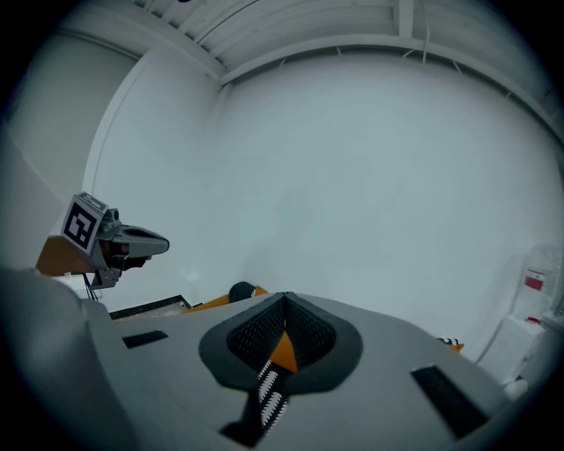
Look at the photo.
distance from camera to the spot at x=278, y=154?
~33 in

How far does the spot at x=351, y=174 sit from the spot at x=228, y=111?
~58 in

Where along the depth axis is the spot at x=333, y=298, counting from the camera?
~26 in

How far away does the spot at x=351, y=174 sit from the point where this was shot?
~25 in

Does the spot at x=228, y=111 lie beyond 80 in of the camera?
no

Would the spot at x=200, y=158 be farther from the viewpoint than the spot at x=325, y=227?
yes

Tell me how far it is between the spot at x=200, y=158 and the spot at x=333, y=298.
~70 in

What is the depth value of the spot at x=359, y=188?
~24 in

